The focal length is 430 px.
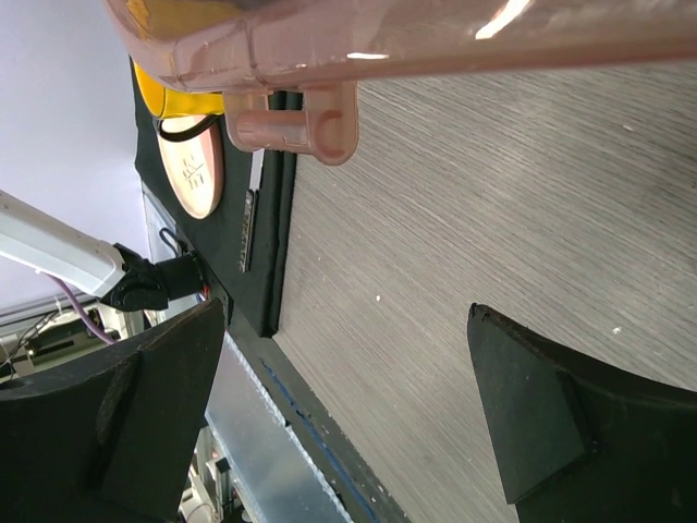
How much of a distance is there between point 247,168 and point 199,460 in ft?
2.95

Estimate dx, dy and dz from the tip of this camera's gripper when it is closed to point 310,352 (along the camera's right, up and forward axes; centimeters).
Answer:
(-3.9, -7.9, 30.6)

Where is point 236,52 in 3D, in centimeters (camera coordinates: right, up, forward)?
(-2.2, 4.1, 8.3)

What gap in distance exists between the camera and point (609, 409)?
0.222 ft

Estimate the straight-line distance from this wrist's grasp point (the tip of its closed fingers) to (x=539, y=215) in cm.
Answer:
12.3

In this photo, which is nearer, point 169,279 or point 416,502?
point 416,502

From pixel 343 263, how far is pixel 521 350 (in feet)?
0.86

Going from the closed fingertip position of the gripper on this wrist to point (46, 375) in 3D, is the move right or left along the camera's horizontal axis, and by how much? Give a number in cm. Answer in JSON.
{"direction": "left", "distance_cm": 5.6}

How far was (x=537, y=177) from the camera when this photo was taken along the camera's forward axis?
0.680 ft

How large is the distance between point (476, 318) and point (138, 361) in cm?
9.9

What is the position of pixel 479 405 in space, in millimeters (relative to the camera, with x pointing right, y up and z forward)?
(85, -95, 280)

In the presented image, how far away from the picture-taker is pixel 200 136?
1.622 ft

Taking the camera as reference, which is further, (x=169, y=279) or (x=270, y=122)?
(x=169, y=279)

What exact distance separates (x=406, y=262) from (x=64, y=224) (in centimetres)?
43.5

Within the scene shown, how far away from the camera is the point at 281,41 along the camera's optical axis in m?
0.07

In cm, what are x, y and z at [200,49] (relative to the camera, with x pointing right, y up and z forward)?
(-3.4, 4.8, 9.5)

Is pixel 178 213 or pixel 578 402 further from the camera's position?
pixel 178 213

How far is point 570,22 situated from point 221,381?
2.638ft

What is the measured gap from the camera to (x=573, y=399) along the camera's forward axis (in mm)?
79

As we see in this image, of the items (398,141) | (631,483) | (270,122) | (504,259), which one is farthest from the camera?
(398,141)

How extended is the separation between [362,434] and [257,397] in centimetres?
26.2

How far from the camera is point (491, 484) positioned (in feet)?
0.95

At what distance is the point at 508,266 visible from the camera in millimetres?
234

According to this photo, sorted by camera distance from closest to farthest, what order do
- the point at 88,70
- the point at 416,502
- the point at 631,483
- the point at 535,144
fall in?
the point at 631,483
the point at 535,144
the point at 416,502
the point at 88,70

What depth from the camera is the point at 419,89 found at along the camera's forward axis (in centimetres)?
24.8

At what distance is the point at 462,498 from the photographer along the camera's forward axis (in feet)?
1.05

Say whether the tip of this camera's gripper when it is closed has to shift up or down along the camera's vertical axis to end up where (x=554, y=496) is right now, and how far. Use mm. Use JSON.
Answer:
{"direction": "down", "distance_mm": 30}
